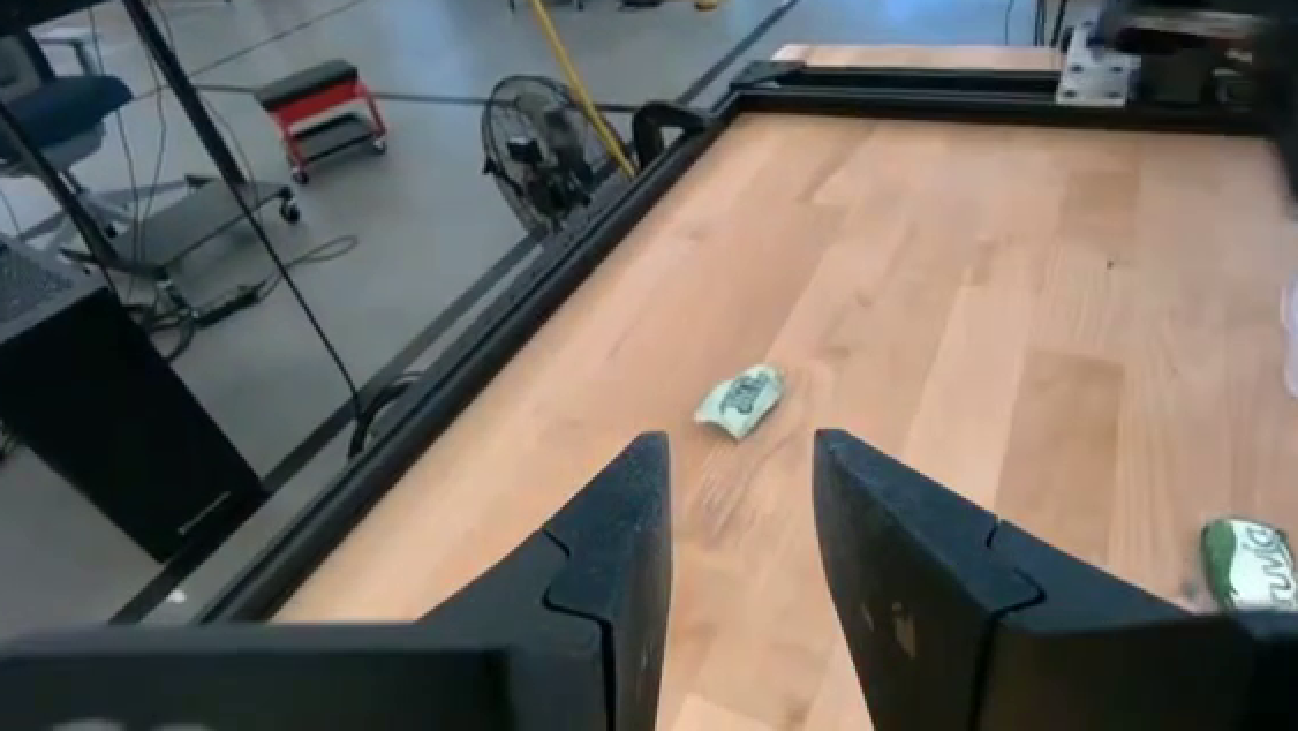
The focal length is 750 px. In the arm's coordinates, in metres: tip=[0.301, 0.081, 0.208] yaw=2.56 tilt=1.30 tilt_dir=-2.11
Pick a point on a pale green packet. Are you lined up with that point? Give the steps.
Pale green packet: at (741, 400)
Going straight down, the gripper lands: below the picture
Error right in the picture ~ 0.002 m
Error up in the picture ~ 0.237 m
Picture right, in the arm's axes = (cos(yaw), sin(yaw)) = (cos(2.56), sin(2.56)) = (-0.836, 0.549)
Picture up, in the arm's axes = (-sin(yaw), cos(yaw)) = (-0.549, -0.836)
Move = error right * picture right + error up * picture up = 0.002 * (-0.836, 0.549) + 0.237 * (-0.549, -0.836) = (-0.132, -0.197) m
Target = tip + move = (0.301, 0.081) + (-0.132, -0.197) = (0.169, -0.116) m
Distance to move = sqrt((-0.132)**2 + (-0.197)**2) = 0.237 m
Lined up (within 0.02 m)? 0.237 >= 0.02, so no
